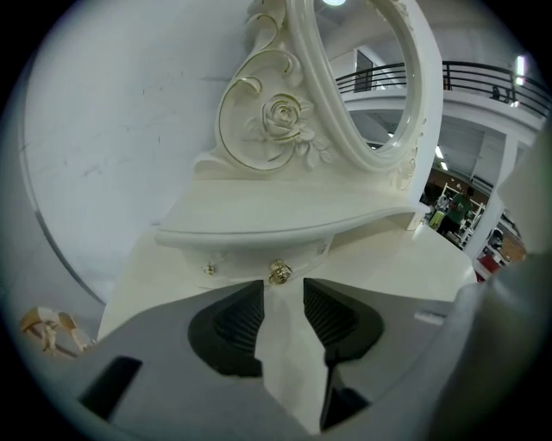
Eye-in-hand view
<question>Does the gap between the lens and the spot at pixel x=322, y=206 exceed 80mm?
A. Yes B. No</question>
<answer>A</answer>
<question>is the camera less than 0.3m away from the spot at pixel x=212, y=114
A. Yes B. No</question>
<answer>A</answer>
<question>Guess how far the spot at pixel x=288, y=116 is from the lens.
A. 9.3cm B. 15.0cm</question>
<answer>B</answer>
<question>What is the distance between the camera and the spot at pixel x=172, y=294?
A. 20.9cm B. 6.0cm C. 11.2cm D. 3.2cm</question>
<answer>C</answer>
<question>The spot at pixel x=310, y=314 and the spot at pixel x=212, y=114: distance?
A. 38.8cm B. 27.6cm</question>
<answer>B</answer>
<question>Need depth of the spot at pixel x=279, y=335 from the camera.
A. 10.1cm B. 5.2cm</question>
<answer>A</answer>
